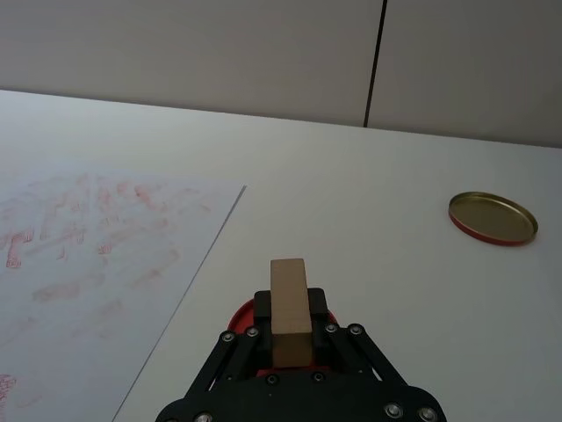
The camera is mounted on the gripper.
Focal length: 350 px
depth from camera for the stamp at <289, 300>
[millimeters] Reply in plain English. Depth: 155 mm.
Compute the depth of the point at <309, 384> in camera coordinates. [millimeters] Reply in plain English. 107 mm from the camera.
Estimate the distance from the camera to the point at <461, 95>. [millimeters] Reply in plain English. About 387 mm from the camera.
